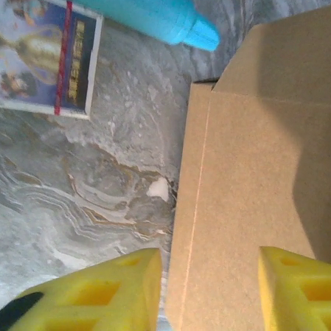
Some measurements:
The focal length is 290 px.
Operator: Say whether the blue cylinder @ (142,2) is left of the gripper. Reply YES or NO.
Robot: YES
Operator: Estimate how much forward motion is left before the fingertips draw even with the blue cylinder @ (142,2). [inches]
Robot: Around 4.6 inches forward.
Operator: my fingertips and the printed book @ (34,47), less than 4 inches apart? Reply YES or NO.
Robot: NO
